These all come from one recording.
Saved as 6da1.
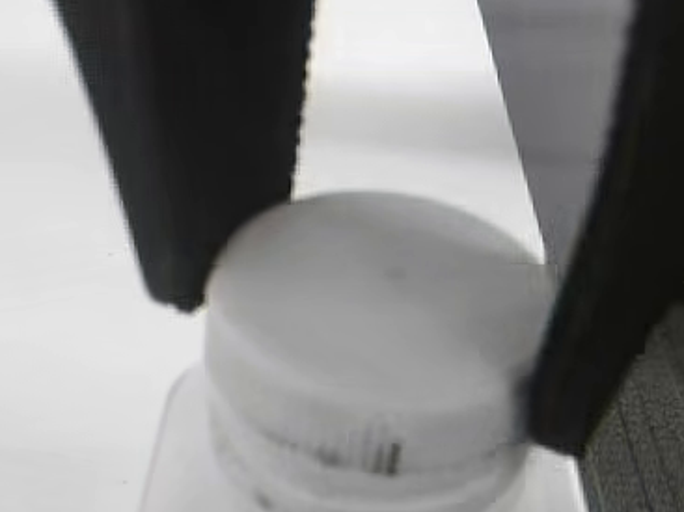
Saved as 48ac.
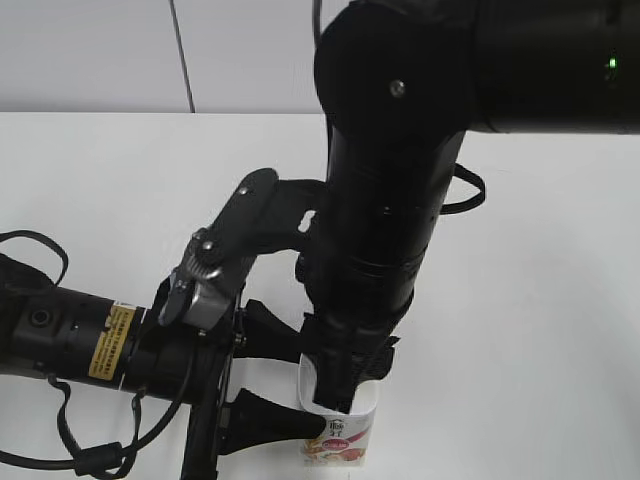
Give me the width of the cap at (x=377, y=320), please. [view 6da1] 3.4cm.
